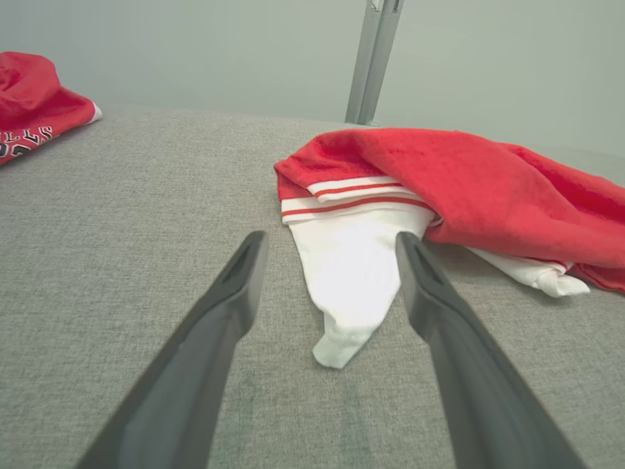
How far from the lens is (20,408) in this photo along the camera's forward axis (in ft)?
0.418

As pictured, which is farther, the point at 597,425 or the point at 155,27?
the point at 155,27

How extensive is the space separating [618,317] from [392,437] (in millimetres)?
181

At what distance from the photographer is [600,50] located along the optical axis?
67.1 cm

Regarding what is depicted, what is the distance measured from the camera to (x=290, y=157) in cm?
21.8

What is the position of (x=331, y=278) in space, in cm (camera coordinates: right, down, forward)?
(1.0, 2.4, 17.8)

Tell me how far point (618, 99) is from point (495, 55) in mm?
405

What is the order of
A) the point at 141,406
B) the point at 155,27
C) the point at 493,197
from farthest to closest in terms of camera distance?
the point at 155,27 > the point at 493,197 > the point at 141,406

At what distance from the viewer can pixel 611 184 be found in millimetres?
279

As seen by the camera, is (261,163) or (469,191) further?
(261,163)

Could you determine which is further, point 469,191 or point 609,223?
point 609,223

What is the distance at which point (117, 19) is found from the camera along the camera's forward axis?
0.542 meters

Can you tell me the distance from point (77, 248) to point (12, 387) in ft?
0.256

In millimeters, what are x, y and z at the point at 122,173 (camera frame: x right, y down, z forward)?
(-145, -46, 242)

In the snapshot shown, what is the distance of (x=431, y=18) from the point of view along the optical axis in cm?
60.5

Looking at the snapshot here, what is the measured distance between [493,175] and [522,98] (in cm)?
73.4

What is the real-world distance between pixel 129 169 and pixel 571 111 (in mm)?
994

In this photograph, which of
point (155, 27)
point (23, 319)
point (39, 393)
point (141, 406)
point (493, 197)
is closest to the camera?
point (141, 406)

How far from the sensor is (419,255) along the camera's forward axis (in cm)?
9.2

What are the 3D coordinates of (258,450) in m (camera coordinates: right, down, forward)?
(-0.022, 0.087, 0.130)

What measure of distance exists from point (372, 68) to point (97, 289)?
0.665 metres

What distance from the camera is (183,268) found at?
7.26 inches

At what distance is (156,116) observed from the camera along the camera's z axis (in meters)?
0.336
